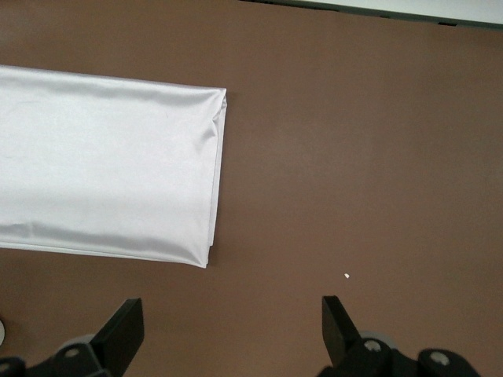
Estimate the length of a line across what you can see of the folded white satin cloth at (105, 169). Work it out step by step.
Actual size ≈ 35.0 cm
Opposite edges: (97, 255), (114, 78)
Size in the image = sqrt((114 - 97)^2 + (255 - 78)^2) = 178 px
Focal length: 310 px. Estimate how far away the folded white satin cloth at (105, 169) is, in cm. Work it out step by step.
Depth = focal length * actual size / size in the image = 310 * 35.0 / 178 = 61.0 cm
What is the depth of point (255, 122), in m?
0.603
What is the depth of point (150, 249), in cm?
59.8
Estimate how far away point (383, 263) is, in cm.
62.2
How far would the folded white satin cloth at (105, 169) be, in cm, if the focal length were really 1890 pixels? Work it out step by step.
Depth = focal length * actual size / size in the image = 1890 * 35.0 / 178 = 371.6 cm
